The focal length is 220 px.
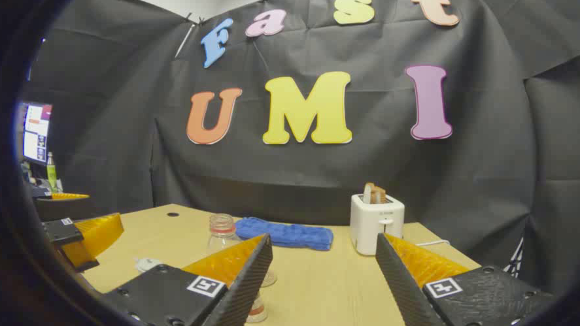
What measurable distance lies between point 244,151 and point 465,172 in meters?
0.850

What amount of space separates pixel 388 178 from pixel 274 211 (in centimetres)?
45.5

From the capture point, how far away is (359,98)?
69.0cm

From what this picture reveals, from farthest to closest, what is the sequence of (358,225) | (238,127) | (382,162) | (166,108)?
(166,108) > (238,127) > (382,162) > (358,225)

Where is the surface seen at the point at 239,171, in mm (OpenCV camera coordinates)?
(-213, 43, 868)

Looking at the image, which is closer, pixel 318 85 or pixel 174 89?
pixel 318 85

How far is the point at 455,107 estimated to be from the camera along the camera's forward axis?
1.720 feet

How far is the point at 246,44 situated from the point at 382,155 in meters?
0.963

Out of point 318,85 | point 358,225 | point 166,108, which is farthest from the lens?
point 166,108

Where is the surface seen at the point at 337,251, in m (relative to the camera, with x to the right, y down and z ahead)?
(0.124, 0.289, 0.542)

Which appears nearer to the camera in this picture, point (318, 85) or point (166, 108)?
point (318, 85)

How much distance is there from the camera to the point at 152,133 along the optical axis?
1108 millimetres

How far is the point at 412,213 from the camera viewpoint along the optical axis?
2.086 ft

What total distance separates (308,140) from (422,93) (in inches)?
17.92

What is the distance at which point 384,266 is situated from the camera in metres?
0.113

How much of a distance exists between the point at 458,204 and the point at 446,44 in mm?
708

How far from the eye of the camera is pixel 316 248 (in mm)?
561

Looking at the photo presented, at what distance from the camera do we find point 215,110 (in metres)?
0.986

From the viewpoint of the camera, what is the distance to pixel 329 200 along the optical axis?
0.734 m

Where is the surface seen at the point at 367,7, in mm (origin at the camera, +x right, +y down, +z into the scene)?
(343, -867, 708)

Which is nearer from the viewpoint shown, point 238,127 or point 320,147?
point 320,147

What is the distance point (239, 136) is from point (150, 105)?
2.516 feet

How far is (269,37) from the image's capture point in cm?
90.7
